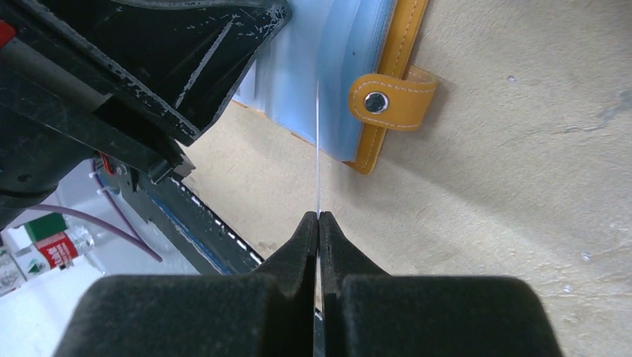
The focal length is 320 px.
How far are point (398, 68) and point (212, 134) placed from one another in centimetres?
17.8

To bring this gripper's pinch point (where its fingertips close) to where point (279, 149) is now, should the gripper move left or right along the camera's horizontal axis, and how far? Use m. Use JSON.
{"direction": "left", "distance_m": 0.028}

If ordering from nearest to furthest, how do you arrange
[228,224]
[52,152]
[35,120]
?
1. [35,120]
2. [52,152]
3. [228,224]

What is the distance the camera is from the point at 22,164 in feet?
0.37

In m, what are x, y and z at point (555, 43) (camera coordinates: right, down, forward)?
(0.081, -0.049, 0.112)

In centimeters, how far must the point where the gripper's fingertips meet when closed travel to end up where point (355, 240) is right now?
7.2

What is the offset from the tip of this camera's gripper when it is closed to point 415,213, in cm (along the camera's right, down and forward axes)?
(5.2, 0.1, 2.6)

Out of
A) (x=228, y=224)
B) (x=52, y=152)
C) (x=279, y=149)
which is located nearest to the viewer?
(x=52, y=152)

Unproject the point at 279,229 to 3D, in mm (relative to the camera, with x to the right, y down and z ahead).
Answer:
(-34, 37, 263)

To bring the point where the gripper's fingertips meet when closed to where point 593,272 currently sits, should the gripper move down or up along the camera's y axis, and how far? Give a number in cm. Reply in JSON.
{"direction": "down", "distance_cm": 2.2}

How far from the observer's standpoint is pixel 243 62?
0.16 meters

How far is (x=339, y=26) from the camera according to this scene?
14.7 cm

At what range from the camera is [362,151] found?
0.17 meters

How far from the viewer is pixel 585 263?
13.4 cm

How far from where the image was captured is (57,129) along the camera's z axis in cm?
10.1

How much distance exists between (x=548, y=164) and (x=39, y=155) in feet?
0.63

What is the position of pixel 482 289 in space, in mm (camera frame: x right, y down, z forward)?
(17, 11, 33)

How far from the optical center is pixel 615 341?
0.455ft

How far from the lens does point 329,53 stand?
0.511 feet

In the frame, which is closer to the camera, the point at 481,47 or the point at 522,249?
the point at 481,47

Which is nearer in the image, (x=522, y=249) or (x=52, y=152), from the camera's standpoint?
(x=52, y=152)

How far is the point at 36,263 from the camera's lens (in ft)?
2.08

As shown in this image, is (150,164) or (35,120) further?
(150,164)

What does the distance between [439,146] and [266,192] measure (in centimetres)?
14.3

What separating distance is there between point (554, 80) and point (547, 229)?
0.06 m

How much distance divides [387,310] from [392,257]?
0.17 m

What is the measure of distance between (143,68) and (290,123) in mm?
79
